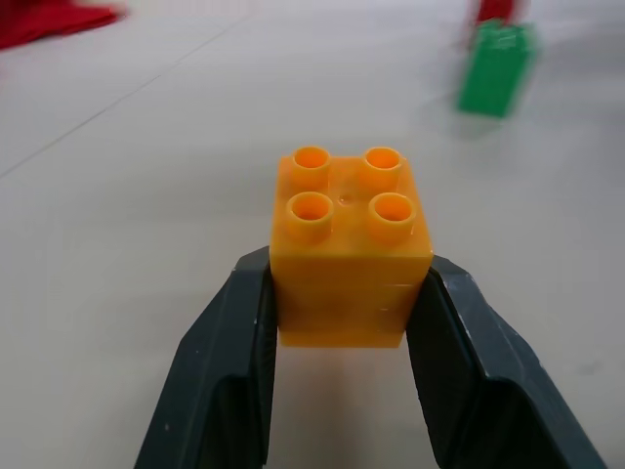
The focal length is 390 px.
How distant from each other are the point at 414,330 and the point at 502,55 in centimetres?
17.8

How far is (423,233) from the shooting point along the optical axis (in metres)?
0.078

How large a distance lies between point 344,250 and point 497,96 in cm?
18.2

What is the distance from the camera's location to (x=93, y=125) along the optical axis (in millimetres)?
224

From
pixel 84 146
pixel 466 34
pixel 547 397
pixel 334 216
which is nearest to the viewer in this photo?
pixel 547 397

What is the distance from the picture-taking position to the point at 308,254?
0.074 m

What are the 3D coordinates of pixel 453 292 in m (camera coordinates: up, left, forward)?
(-0.011, -0.026, 0.072)

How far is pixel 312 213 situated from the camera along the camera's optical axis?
80 mm

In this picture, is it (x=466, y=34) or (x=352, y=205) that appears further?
(x=466, y=34)

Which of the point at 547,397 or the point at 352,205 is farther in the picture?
the point at 352,205

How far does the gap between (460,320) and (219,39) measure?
1.108 ft

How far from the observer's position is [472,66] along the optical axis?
207 millimetres

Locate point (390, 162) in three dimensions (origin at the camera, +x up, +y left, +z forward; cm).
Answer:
(1.7, -1.8, 8.9)

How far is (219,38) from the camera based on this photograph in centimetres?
33.1

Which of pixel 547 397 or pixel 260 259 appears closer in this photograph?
pixel 547 397

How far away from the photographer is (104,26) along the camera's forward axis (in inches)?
14.32

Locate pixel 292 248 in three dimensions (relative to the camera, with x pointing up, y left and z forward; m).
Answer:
(-0.002, 0.004, 0.075)

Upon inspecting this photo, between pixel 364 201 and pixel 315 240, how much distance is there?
0.017 metres

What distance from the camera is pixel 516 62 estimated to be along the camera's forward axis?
197 millimetres

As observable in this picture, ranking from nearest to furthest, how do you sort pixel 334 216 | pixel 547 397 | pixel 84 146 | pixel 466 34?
1. pixel 547 397
2. pixel 334 216
3. pixel 84 146
4. pixel 466 34

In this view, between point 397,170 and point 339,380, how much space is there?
49mm

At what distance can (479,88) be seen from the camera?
21.0 cm
